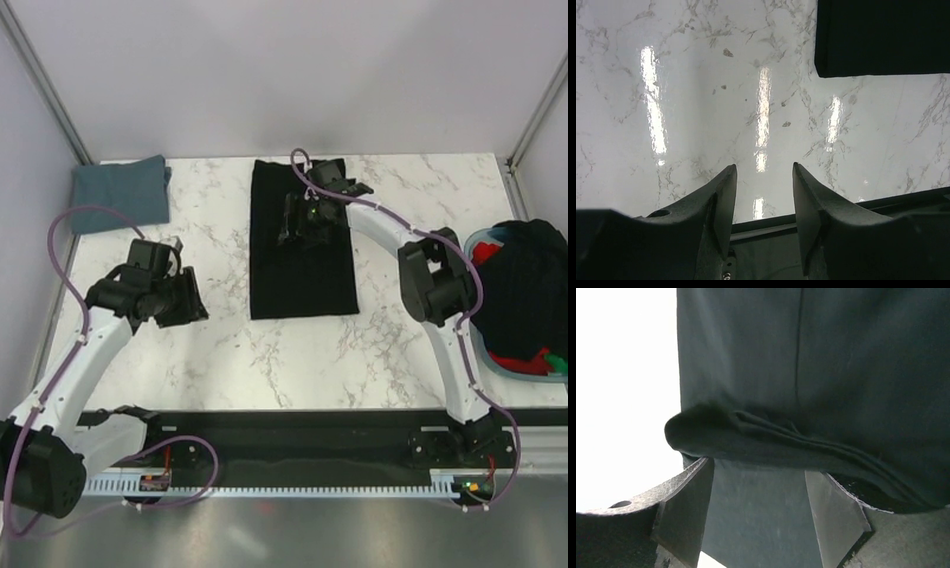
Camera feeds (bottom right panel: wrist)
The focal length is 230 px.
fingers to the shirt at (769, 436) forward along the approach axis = 1.7cm
